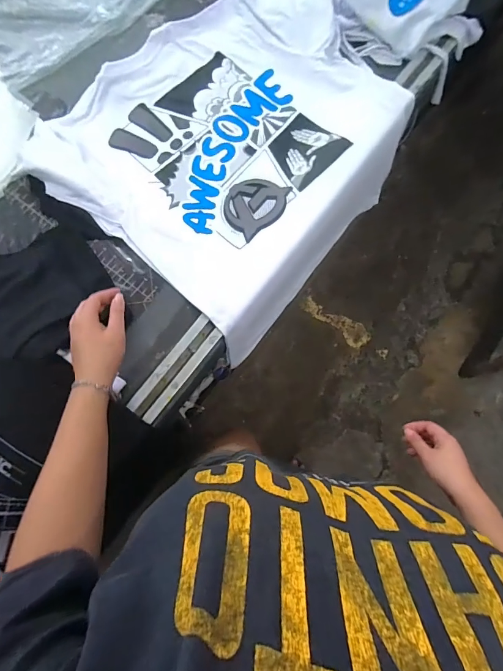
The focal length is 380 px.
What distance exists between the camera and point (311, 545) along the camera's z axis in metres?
0.248

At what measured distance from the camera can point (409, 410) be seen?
1464mm

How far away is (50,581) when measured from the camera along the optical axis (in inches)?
11.66

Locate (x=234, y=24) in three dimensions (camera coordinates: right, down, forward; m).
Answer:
(-0.038, -0.654, 0.780)

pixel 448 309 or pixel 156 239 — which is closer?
pixel 156 239

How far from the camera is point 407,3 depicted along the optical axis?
0.762 m

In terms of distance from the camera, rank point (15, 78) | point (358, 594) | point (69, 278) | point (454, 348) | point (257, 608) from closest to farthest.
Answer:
point (257, 608), point (358, 594), point (69, 278), point (15, 78), point (454, 348)

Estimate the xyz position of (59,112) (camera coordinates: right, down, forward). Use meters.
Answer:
(-0.403, -0.467, 0.758)

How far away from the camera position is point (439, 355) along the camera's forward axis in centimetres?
154.7

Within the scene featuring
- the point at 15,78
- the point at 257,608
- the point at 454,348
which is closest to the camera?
the point at 257,608

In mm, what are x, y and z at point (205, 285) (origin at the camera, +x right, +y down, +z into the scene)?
(-82, -88, 660)

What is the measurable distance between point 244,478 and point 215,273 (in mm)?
435

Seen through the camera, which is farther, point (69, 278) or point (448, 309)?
point (448, 309)

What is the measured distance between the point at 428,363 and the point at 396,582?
4.750 feet

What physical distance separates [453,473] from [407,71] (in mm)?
773

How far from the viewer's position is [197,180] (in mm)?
720

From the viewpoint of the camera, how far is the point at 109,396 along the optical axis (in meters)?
0.445

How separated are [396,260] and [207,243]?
1140mm

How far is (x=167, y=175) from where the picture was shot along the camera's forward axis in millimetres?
721

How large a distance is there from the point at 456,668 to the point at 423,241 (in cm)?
163.3

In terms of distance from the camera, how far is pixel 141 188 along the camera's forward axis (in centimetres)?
70.0

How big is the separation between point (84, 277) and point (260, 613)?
1.946 ft
